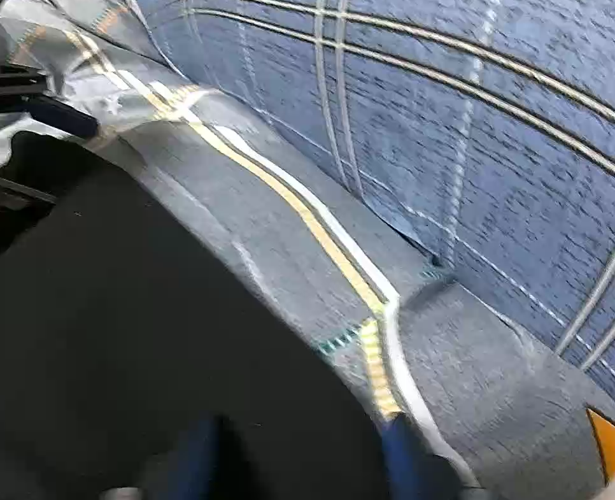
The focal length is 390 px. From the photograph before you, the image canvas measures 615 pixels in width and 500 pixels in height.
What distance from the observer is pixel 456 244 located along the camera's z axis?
0.182 m

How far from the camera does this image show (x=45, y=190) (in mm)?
212

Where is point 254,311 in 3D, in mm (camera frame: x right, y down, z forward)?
(-21, 25, 155)

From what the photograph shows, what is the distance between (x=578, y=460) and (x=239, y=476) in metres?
0.127

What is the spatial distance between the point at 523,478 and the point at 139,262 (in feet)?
0.606

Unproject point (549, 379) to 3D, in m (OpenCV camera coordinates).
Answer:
(0.101, 0.048, 0.133)

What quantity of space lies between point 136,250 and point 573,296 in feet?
0.645

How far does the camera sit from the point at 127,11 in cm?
33.9

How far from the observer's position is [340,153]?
22.5cm

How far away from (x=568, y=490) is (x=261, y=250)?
0.167 metres

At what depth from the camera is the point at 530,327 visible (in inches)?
6.26

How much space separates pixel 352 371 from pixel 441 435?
4.1 cm

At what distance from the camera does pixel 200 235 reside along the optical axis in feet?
0.619

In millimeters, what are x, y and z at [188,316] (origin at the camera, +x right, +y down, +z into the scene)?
(-48, 26, 153)

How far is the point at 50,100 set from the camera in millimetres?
222

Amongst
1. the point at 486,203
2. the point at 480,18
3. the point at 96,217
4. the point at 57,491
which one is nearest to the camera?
the point at 57,491

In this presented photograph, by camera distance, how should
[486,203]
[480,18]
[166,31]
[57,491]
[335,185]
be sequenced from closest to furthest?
[57,491], [480,18], [486,203], [335,185], [166,31]

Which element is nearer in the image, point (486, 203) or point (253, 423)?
point (253, 423)

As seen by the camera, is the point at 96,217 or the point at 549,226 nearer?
the point at 549,226

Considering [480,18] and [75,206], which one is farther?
[75,206]

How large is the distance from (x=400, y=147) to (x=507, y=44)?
7.7cm

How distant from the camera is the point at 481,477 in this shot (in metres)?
0.107

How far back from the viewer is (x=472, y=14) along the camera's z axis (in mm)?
124
